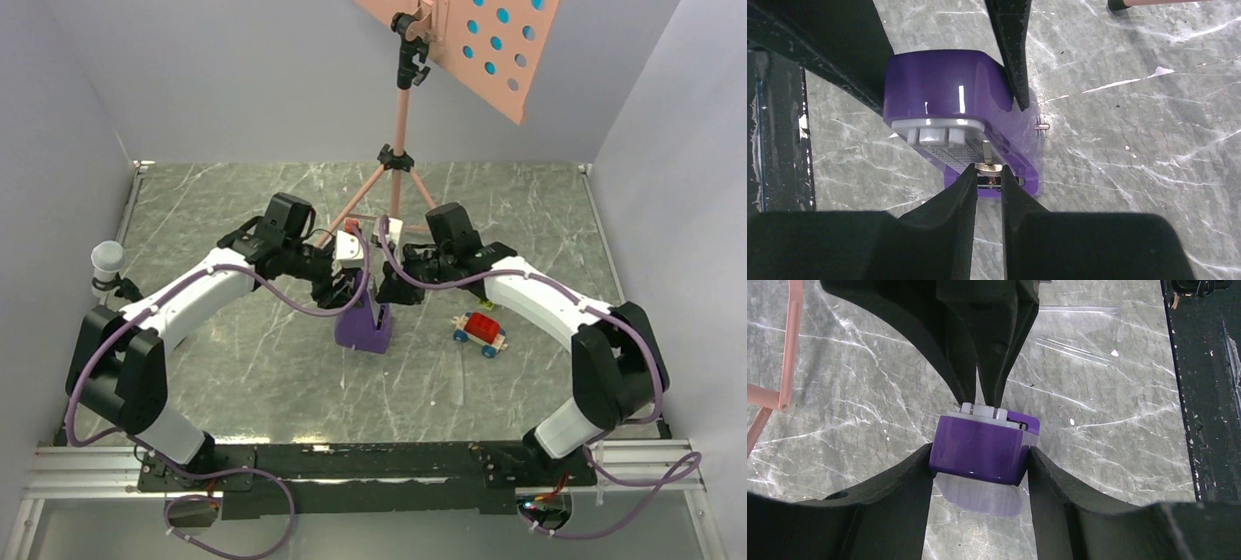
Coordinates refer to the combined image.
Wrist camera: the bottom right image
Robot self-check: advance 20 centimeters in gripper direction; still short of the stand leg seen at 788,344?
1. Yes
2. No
2
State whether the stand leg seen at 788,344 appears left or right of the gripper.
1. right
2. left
2
